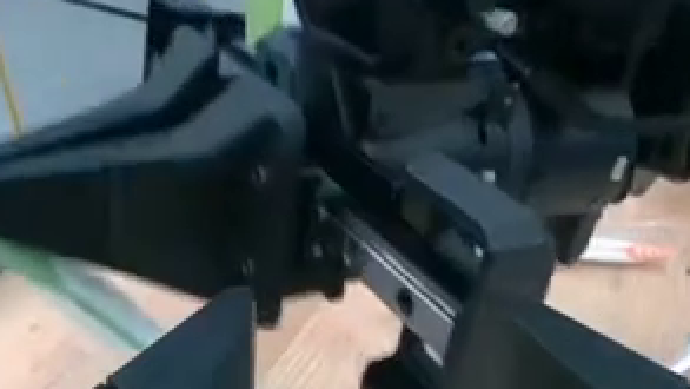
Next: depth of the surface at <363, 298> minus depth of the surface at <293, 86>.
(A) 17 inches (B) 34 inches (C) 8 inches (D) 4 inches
C
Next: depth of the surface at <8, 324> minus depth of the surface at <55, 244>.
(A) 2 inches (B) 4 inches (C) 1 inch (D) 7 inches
D
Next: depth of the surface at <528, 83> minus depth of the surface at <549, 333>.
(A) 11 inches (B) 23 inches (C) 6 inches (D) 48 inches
C
